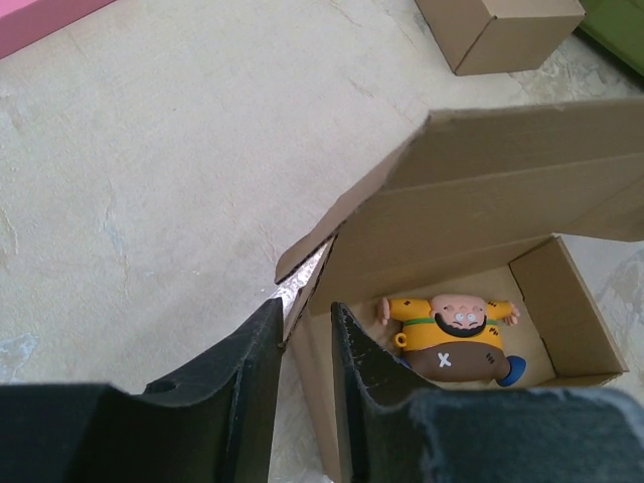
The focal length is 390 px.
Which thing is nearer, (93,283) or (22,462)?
(22,462)

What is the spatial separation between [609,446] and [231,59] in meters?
0.34

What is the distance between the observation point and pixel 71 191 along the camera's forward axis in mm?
239

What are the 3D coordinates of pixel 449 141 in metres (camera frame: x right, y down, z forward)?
(0.029, -0.025, 0.094)

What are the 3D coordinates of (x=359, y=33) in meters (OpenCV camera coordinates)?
(0.028, -0.192, 0.354)

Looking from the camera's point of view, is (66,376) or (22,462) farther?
(66,376)

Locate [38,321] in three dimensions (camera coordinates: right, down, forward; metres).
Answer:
(-0.157, 0.042, 0.210)

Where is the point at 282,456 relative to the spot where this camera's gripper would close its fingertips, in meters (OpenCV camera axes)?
(-0.017, 0.093, 0.067)

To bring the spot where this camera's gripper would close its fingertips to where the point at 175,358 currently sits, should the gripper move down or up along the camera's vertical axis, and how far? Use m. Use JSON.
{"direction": "down", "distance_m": 0.040}

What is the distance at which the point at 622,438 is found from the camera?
3.1cm

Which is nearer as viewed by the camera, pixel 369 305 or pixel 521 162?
pixel 521 162

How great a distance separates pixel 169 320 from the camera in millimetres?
226

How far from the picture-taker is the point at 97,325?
21.6 centimetres

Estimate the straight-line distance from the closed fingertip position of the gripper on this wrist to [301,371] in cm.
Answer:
9.7

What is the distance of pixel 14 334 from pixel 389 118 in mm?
291

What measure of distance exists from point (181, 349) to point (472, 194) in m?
0.18

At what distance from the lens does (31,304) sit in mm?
212

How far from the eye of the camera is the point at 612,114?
4.05 inches

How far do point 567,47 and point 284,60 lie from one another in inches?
12.81

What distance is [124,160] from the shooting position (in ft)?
0.84

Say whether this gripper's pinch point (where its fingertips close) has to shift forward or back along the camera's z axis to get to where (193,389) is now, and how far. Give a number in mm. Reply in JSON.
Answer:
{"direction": "back", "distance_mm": 79}

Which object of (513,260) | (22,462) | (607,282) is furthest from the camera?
(607,282)

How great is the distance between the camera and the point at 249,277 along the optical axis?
0.25 metres

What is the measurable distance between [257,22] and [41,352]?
289 mm

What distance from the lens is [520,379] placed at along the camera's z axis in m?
0.26

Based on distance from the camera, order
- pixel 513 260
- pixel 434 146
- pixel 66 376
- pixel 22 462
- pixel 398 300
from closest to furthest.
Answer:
pixel 22 462, pixel 434 146, pixel 66 376, pixel 398 300, pixel 513 260

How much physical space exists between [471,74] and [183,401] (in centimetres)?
39.6
